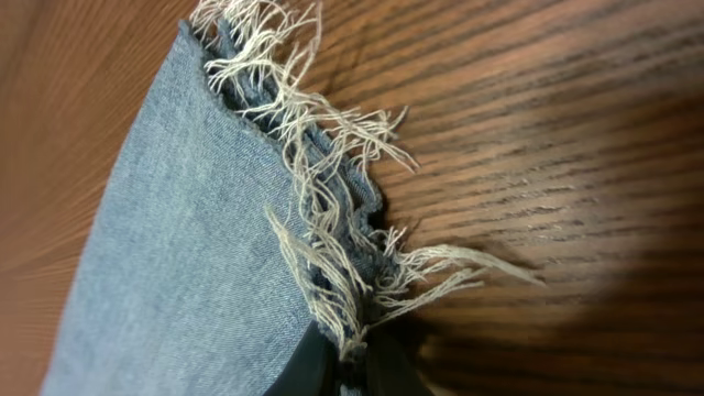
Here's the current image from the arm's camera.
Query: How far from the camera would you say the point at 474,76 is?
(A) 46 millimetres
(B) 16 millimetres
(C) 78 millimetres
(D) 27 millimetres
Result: C
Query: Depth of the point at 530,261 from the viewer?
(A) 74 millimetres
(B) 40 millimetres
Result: A
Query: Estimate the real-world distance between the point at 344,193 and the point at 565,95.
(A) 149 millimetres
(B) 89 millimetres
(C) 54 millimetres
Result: C
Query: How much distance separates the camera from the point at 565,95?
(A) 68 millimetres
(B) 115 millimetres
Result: A
